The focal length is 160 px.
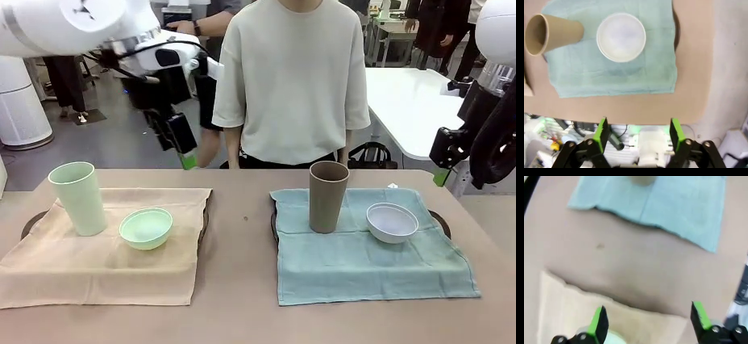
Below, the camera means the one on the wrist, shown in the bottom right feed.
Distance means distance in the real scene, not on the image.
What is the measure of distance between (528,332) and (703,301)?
0.505 metres

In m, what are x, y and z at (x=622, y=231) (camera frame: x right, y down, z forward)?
(-0.030, -0.064, 0.341)

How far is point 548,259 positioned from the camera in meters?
0.344

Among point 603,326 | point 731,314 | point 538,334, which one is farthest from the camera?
point 731,314

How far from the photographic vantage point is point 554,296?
327mm

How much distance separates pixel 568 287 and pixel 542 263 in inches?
4.00

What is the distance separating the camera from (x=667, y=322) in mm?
329

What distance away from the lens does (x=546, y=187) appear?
337mm

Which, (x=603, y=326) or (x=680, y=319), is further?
(x=680, y=319)

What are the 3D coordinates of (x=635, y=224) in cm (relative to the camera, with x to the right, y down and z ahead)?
(-0.3, -8.0, 34.1)

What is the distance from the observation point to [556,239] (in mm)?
342

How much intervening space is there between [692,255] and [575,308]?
0.997ft

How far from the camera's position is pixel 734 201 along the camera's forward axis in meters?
0.336

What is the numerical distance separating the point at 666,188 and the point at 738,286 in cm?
42.7

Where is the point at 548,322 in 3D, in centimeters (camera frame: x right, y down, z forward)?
(-22.6, 16.3, 33.4)

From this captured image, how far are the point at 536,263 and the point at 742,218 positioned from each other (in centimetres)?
55.7

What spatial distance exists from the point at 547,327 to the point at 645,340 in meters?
0.255

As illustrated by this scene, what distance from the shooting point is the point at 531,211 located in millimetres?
339

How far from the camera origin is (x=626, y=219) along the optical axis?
0.341 meters

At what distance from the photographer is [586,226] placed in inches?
13.40

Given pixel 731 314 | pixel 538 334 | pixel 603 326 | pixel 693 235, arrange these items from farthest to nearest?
pixel 731 314 → pixel 538 334 → pixel 693 235 → pixel 603 326

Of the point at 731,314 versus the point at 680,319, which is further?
the point at 731,314
